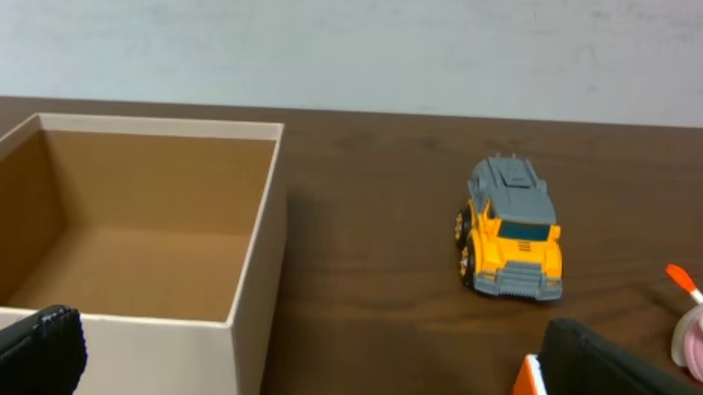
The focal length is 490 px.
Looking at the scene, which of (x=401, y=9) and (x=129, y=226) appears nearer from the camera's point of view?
(x=129, y=226)

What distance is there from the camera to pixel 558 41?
1.829 ft

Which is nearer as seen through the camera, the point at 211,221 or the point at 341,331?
the point at 341,331

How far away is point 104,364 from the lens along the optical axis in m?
0.197

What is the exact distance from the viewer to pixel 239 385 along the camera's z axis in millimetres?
208

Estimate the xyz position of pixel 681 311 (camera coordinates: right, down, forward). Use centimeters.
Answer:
(22.6, 7.8, 35.9)

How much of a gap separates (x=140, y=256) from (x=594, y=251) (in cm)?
35.9

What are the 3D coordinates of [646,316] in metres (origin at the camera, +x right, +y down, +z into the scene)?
(0.199, 0.080, 0.352)

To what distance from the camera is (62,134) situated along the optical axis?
1.102 feet

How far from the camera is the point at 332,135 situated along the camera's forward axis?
0.556 meters

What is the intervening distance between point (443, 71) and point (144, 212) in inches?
14.68

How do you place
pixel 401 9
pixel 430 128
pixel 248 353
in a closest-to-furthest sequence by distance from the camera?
pixel 248 353
pixel 401 9
pixel 430 128

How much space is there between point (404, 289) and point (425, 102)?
1.002 feet

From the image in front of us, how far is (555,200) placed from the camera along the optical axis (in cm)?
46.9

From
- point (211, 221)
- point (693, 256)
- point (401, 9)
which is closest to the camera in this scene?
point (211, 221)

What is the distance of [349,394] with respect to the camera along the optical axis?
28.4cm

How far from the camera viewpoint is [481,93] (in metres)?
0.592

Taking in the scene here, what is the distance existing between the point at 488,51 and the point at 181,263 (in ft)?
1.346

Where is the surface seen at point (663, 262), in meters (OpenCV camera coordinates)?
(0.241, 0.049, 0.402)

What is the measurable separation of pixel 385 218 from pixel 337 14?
0.252 meters

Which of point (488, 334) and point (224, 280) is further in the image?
point (224, 280)

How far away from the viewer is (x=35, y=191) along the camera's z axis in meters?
0.329
